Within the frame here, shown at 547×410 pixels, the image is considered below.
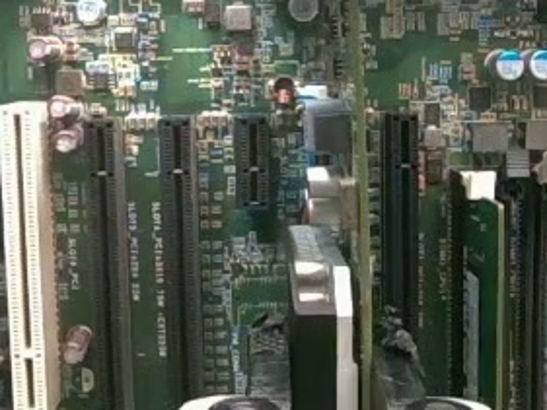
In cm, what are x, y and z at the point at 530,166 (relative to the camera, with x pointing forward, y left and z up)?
(20.4, -6.9, 1.0)

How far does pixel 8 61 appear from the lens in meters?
0.21

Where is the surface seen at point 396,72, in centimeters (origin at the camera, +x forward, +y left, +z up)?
(21.2, -3.4, 3.7)

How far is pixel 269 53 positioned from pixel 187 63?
0.02 metres

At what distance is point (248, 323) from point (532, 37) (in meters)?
0.12

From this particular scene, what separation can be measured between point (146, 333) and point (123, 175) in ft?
0.15

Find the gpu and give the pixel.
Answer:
(326, 409)

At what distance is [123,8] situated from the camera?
20.7 cm

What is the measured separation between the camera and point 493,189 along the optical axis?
0.20m

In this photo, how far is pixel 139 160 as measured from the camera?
0.706 feet

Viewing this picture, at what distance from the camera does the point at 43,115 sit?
0.20 meters

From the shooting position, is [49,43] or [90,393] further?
[90,393]

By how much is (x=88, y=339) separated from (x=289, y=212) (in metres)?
0.07

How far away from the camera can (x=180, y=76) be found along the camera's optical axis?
211 mm

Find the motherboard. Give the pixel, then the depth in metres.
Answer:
(178, 57), 0.210 metres

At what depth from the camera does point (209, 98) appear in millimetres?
212

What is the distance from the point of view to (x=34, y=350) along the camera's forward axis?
0.21 meters
